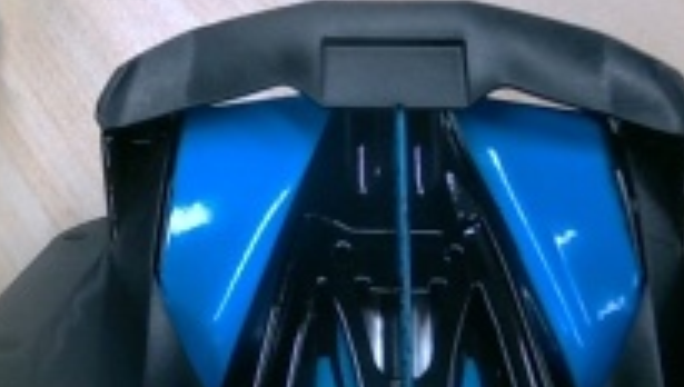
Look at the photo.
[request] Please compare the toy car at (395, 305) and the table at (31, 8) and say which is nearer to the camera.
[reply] the toy car
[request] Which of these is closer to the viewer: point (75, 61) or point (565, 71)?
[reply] Going with point (565, 71).
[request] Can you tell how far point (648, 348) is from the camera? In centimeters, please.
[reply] Depth: 6.8 cm.
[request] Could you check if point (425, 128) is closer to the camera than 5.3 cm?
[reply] No.
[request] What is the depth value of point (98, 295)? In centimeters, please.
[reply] Point (98, 295) sits about 7.5 cm away.
